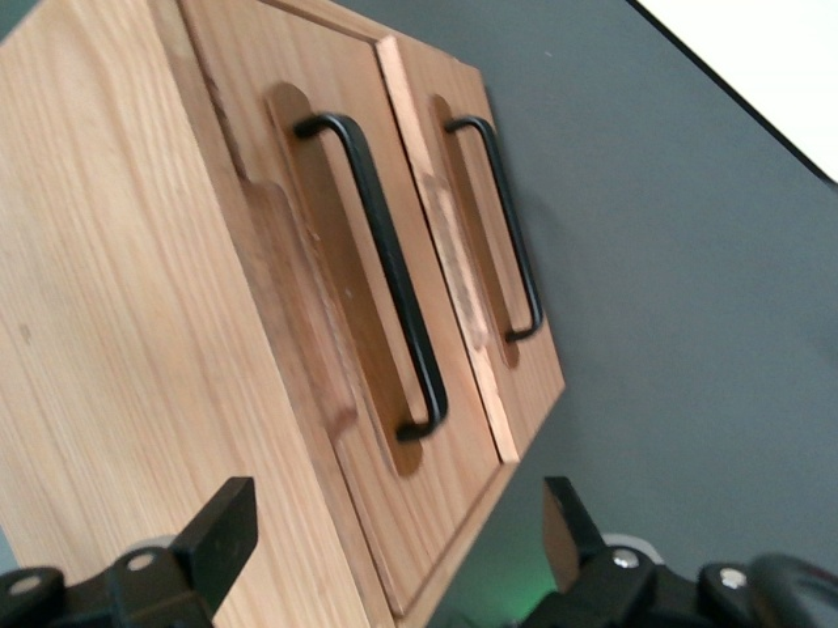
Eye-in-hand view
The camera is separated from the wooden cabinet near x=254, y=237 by 21.1 centimetres.
